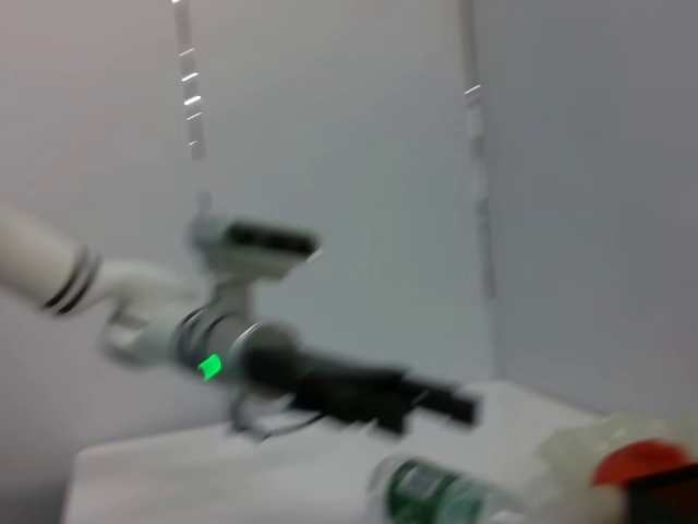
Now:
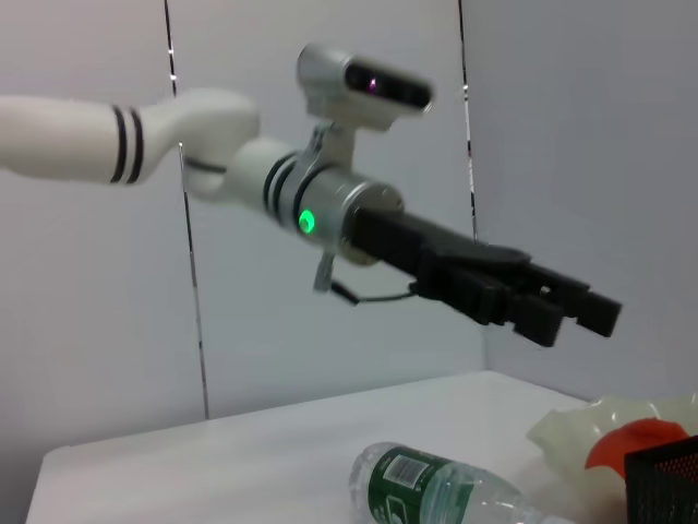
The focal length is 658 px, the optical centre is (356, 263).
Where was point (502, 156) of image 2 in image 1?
[518, 172]
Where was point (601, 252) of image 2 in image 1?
[612, 271]
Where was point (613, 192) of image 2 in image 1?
[625, 214]
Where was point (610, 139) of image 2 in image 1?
[623, 162]
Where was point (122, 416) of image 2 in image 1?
[148, 416]
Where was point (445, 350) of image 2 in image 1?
[458, 359]
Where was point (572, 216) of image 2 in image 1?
[585, 234]
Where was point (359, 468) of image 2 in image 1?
[379, 476]
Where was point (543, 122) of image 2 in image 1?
[559, 142]
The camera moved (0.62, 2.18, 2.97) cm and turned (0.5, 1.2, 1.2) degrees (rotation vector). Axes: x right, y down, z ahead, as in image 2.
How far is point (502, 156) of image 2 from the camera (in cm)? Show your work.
In image 1: (518, 172)
Lens distortion: small
Without the rotation = (518, 172) rotated by (-0.5, -1.2, -1.2) degrees = (501, 175)
Disparity in y = 175 - 156 = 19 px
Pixels from centre = 175 - 263 = -88 px
Depth = (focal length * move down - pixels from centre * move ahead) / disparity = (658 * 2.18 - (-88) * 2.97) / 19 = (1434.44 - (-261.36)) / 19 = 1695.8 / 19 = 89.3 cm
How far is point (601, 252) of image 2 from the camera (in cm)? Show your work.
In image 1: (612, 271)
Lens distortion: small
Without the rotation = (612, 271) rotated by (-0.5, -1.2, -1.2) degrees = (596, 271)
Disparity in y = 271 - 252 = 19 px
Pixels from centre = 271 - 263 = 8 px
Depth = (focal length * move down - pixels from centre * move ahead) / disparity = (658 * 2.18 - 8 * 2.97) / 19 = (1434.44 - 23.76) / 19 = 1410.68 / 19 = 74.2 cm
